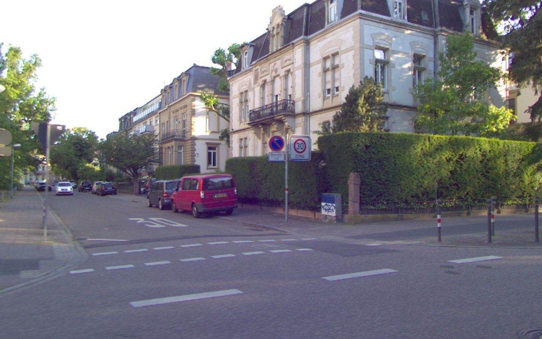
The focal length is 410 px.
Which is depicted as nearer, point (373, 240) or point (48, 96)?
point (373, 240)

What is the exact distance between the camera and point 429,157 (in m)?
17.2

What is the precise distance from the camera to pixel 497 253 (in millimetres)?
8907

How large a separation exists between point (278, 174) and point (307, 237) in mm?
6359

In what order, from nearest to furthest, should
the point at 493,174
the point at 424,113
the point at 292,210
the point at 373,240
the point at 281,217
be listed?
the point at 373,240
the point at 281,217
the point at 292,210
the point at 493,174
the point at 424,113

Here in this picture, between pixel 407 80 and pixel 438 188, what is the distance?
32.8 ft

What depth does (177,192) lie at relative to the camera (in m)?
20.1

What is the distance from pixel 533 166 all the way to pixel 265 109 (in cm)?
1678

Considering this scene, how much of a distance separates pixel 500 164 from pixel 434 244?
11455 millimetres

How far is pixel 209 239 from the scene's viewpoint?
35.2ft

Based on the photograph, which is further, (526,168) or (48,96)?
(48,96)

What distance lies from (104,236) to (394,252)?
785 cm

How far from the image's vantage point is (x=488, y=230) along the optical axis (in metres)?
12.0

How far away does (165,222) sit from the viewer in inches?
615

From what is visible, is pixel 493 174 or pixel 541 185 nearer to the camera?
pixel 493 174

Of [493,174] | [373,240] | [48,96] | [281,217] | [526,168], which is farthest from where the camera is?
[48,96]

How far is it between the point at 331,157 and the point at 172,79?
128 ft

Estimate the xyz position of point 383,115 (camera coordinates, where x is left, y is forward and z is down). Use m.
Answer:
(-5.58, 21.04, -2.61)

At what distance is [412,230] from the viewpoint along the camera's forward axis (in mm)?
12934

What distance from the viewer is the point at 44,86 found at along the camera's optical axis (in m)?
58.0

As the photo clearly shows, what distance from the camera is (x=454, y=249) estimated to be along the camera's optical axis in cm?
944

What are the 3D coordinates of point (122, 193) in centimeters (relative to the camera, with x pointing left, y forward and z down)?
(1617, 4308, 253)

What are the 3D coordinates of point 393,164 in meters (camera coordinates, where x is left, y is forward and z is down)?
(-4.60, 15.93, -0.18)
